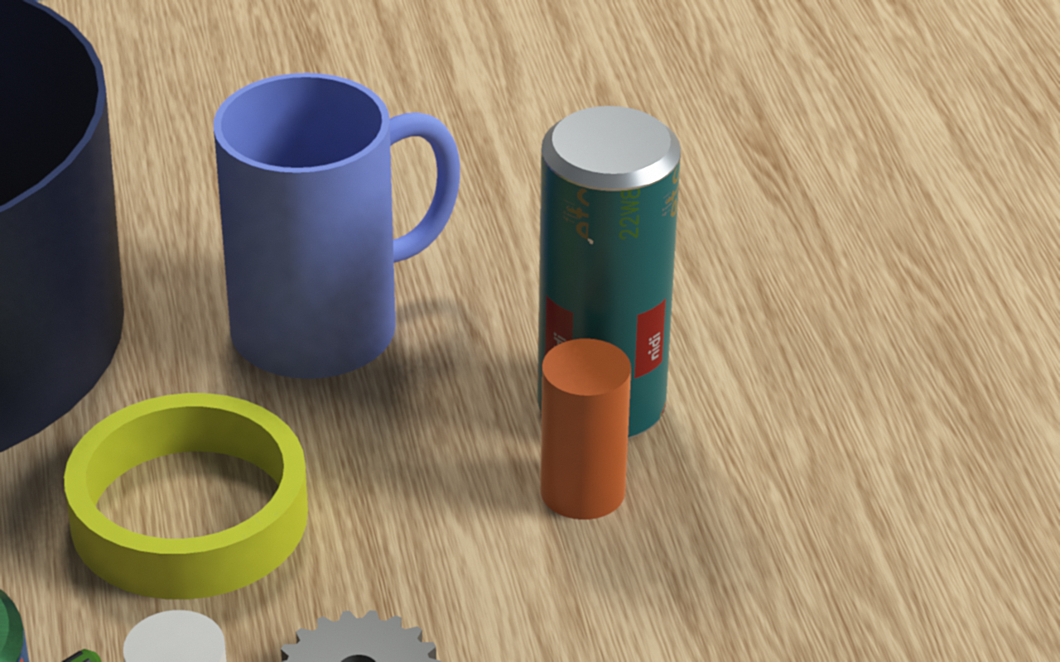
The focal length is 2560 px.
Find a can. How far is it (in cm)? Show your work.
Location: (610, 244)
Opposite edges: (539, 268), (673, 275)
Apparent size = √((673 − 539)² + (275 − 268)²) = 134 px
Real size ≈ 5.2 cm
Depth = focal length × real size ÷ apparent size = 2560 × 5.2 ÷ 134 = 99.3 cm
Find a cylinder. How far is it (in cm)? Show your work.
Location: (585, 428)
Opposite edges: (581, 519), (587, 339)
Apparent size = √((587 − 581)² + (519 − 339)²) = 180 px
Real size ≈ 7.2 cm
Depth = focal length × real size ÷ apparent size = 2560 × 7.2 ÷ 180 = 102.4 cm
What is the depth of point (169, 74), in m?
1.244
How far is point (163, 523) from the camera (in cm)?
99.8
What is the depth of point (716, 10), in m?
1.295
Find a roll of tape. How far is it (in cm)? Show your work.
Location: (194, 556)
Opposite edges: (67, 509), (305, 483)
Apparent size = √((305 − 67)² + (509 − 483)²) = 239 px
Real size ≈ 9.0 cm
Depth = focal length × real size ÷ apparent size = 2560 × 9.0 ÷ 239 = 96.4 cm
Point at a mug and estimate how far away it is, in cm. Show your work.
Location: (317, 219)
Opposite edges: (330, 75), (354, 369)
Apparent size = √((354 − 330)² + (369 − 75)²) = 295 px
Real size ≈ 12.2 cm
Depth = focal length × real size ÷ apparent size = 2560 × 12.2 ÷ 295 = 105.9 cm
